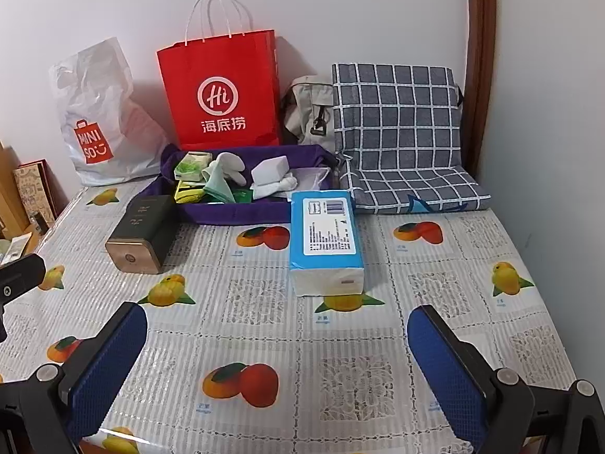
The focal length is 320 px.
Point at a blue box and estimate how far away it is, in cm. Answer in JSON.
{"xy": [324, 248], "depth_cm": 39.3}
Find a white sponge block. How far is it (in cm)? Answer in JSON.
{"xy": [269, 170], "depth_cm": 57.7}
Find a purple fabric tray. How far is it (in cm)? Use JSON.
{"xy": [269, 210], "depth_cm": 51.7}
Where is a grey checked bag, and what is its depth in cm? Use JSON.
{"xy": [397, 116], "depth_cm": 57.2}
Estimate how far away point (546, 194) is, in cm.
46.1
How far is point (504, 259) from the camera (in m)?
0.41
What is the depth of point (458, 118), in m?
0.57
